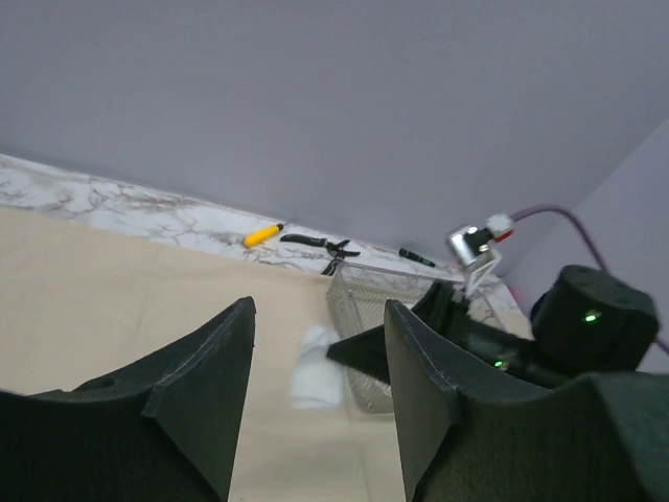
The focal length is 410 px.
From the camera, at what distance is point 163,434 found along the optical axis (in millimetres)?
72

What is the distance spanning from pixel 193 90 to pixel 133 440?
65.4 centimetres

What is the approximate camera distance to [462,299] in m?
0.34

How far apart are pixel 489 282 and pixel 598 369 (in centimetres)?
76.8

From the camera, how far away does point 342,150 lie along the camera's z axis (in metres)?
0.74

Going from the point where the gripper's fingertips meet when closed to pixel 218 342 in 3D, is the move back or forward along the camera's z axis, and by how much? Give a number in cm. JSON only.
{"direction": "back", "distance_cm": 4.5}

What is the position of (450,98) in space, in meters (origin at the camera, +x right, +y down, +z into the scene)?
(0.195, -0.274, 0.710)

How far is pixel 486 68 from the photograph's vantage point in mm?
683

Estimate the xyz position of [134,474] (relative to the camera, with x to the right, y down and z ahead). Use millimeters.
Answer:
(-32, 35, 64)

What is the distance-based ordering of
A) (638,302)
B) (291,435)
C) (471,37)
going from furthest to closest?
(471,37)
(291,435)
(638,302)

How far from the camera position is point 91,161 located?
2.196 ft

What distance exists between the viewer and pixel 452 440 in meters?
0.06

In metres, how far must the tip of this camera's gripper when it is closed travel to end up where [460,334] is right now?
0.22

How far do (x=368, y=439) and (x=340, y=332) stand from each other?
6.74 inches

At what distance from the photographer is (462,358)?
3.62 inches

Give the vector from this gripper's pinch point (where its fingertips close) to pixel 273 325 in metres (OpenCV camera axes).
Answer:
(-0.092, 0.087, 0.477)

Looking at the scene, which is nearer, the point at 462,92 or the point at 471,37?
the point at 471,37

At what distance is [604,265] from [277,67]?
78.9 centimetres

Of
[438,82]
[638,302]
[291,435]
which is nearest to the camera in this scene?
[638,302]

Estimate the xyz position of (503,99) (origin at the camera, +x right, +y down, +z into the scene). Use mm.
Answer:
(297, -281, 731)

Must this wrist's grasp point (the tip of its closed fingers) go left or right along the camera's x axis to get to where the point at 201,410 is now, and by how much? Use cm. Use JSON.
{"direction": "left", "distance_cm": 2.4}

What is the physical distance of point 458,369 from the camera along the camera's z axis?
0.08m

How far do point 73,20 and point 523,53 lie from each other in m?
0.67

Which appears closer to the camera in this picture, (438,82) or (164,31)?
(164,31)

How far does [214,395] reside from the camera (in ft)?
0.33

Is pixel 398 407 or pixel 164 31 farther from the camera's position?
pixel 164 31

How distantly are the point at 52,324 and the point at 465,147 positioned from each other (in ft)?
2.37
